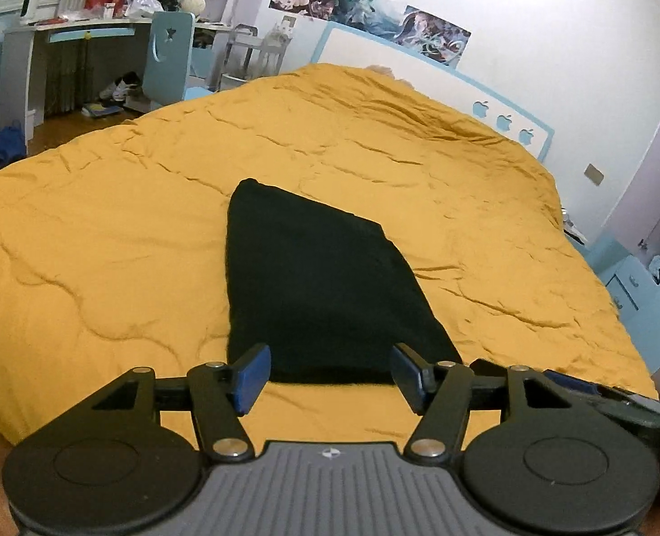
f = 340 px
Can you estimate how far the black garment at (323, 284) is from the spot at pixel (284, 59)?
197.8cm
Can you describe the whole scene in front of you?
I'm looking at a bed with a wrinkled yellow-orange cover, and a folded black cloth lies on top of it. Behind the bed are a white headboard with blue trim and some colorful posters on the wall. A desk and a light blue chair stand in the upper left, and my open gripper is at the bottom of the view.
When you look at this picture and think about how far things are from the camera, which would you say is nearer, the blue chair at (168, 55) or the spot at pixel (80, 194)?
the spot at pixel (80, 194)
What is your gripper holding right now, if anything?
My gripper is open and isn't holding anything.
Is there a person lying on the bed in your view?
No, nobody is visible.
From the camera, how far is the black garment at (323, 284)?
40.4cm
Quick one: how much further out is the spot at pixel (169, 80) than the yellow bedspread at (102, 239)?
70.6cm
